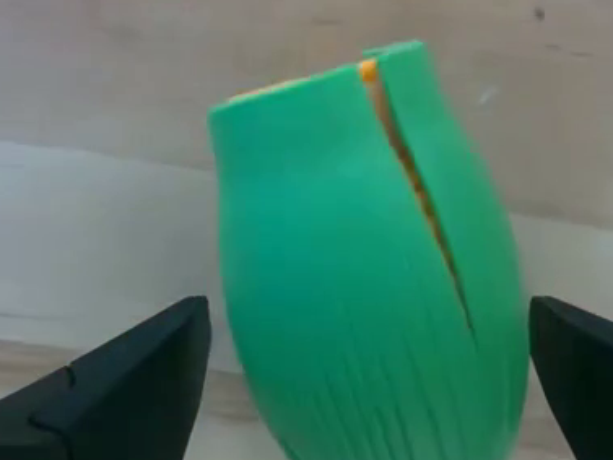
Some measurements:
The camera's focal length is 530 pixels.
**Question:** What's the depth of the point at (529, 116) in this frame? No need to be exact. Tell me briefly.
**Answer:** The depth is 4in.

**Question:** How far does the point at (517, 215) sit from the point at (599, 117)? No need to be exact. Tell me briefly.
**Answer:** Approximately 1in.

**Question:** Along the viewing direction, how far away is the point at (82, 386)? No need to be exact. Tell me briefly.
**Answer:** 3in or so.

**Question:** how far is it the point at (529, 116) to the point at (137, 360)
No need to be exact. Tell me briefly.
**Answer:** The distance is about 3in.

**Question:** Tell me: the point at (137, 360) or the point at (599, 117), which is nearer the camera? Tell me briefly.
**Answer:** Closer: the point at (137, 360)

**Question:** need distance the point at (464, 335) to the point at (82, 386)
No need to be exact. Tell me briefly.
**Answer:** My estimate is 2in.

